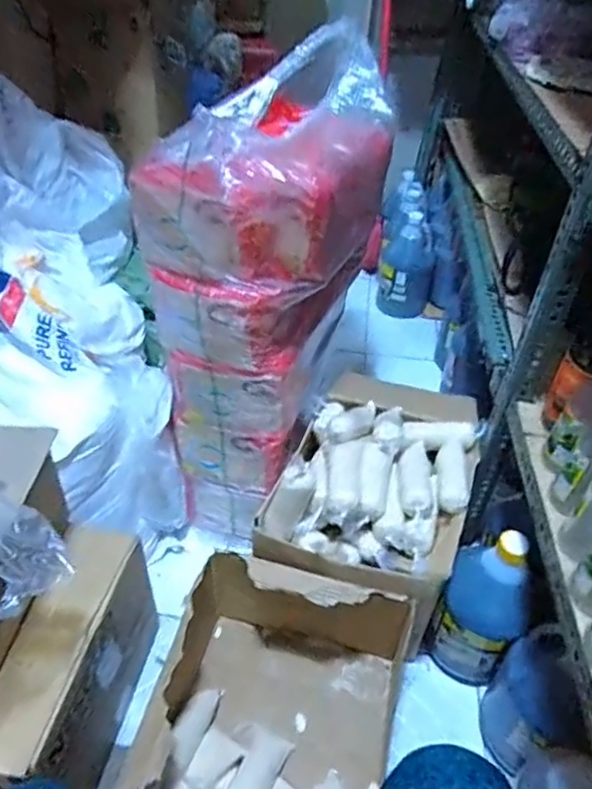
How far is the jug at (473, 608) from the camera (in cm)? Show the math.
Edge pixels: (515, 530), (459, 682)
Real span ≈ 23.9 cm
Span in pixels = √((515 - 459)² + (682 - 530)²) = 162 px
Focal length ≈ 580 px
Distance from the camera = focal length × real span / span in pixels = 580 × 23.9 / 162 = 85.6 cm
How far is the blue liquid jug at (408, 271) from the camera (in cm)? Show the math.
Edge pixels: (416, 210), (396, 318)
Real span ≈ 31.0 cm
Span in pixels = √((416 - 396)² + (318 - 210)²) = 110 px
Distance from the camera = focal length × real span / span in pixels = 580 × 31.0 / 110 = 163.5 cm
